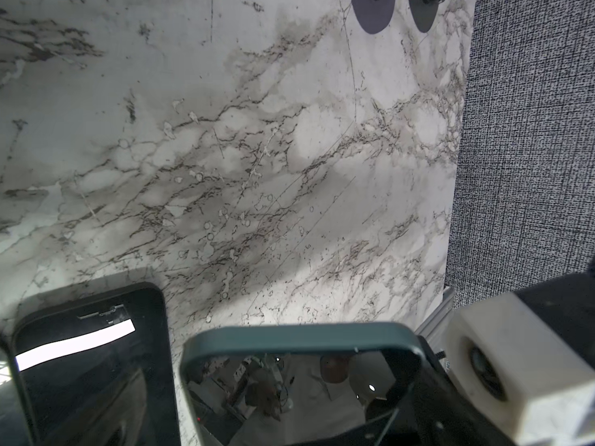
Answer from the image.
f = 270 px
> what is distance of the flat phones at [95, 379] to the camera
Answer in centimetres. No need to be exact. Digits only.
15
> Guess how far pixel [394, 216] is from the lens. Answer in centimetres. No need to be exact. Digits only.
39
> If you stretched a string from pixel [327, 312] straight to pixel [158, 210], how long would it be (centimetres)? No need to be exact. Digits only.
22
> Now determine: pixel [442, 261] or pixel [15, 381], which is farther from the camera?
pixel [442, 261]
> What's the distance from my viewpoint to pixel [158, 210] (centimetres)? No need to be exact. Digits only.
17
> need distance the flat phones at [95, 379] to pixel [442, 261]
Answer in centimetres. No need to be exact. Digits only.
58
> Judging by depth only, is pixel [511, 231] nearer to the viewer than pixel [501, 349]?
No
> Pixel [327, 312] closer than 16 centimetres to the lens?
No
